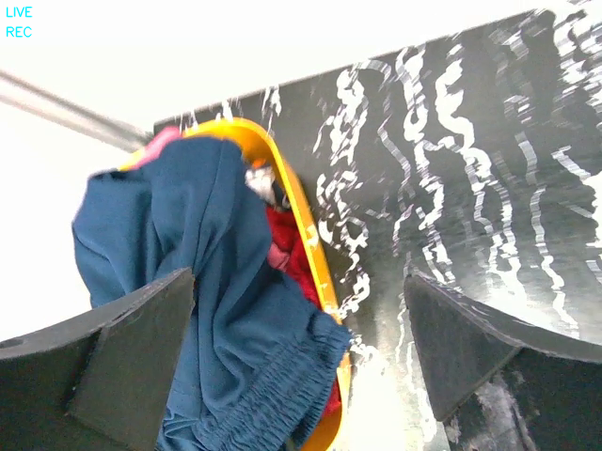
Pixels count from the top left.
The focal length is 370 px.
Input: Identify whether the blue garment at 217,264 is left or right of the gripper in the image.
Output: left
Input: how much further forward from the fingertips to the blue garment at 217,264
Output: 6.9 centimeters
